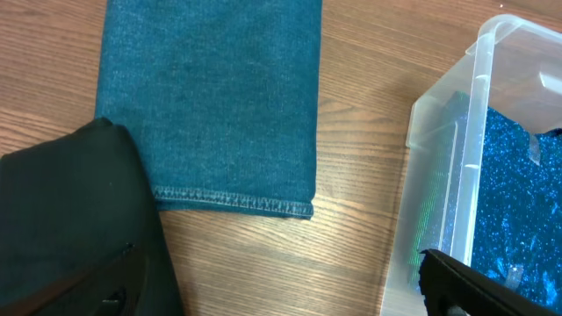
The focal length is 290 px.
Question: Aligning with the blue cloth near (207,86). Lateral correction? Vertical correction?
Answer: Lining the jaws up with the blue cloth near (207,86) requires a translation of 2.9 inches to the left and 0.5 inches up.

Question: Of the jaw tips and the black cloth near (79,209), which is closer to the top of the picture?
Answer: The black cloth near (79,209) is nearer the top of the picture than the jaw tips.

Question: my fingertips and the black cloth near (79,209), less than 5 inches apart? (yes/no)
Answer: no

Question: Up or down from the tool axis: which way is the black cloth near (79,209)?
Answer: In the gripper frame, the vertical direction toward the black cloth near (79,209) is down.

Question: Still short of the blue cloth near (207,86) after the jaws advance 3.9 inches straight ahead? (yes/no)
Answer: yes

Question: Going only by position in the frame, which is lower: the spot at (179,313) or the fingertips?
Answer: The spot at (179,313) is lower in the frame.

